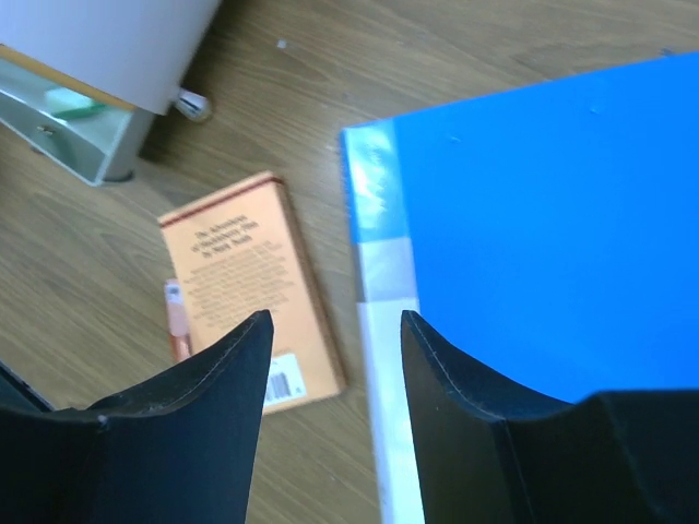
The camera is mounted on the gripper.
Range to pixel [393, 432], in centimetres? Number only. 29.9
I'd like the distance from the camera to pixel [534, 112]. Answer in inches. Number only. 10.8
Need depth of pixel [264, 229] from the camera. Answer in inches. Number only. 12.9
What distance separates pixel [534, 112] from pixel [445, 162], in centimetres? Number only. 6.3
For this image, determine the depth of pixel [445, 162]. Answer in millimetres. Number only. 290
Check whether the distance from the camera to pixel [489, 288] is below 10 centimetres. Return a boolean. false
